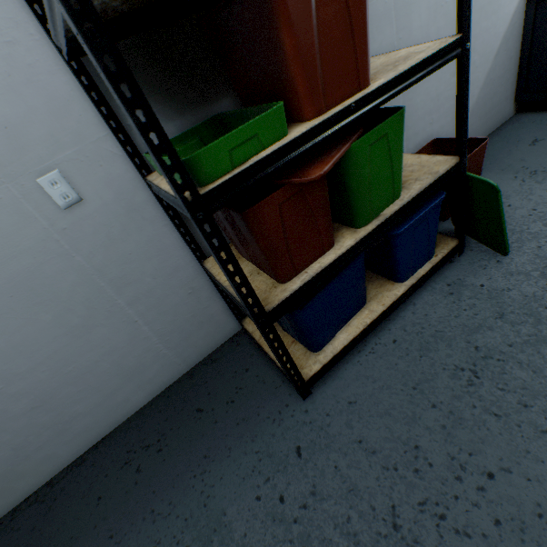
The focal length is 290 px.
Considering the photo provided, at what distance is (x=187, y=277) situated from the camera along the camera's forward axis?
1.50 meters

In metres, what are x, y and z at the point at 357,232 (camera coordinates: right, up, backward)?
(0.34, 0.17, -1.18)

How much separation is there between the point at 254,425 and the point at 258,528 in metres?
0.36

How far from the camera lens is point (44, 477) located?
149 cm

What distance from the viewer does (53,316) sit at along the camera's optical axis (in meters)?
1.24

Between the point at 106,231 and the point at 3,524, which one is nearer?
the point at 106,231

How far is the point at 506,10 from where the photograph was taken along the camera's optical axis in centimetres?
203

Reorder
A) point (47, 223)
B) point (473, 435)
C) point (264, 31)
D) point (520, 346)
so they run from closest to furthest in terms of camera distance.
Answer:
1. point (264, 31)
2. point (473, 435)
3. point (47, 223)
4. point (520, 346)

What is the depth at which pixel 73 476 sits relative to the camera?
1476 mm

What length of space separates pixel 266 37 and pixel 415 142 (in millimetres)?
1634

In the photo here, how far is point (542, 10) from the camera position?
6.79 feet

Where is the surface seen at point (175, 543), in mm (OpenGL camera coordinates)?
(-367, -1013, -1108)

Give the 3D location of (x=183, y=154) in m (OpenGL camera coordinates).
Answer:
(-0.35, 0.47, -1.13)

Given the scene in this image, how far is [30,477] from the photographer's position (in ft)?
4.76

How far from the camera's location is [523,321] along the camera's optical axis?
4.11ft

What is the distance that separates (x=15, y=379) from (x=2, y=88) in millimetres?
1127

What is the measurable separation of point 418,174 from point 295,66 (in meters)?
0.82

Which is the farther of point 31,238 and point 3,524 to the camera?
point 3,524

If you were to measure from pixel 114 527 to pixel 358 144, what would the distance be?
1.79m

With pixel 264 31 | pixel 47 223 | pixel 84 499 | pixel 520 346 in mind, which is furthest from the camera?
pixel 84 499

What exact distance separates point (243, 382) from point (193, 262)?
2.22 ft

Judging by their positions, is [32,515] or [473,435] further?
[32,515]

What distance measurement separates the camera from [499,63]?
7.24 feet
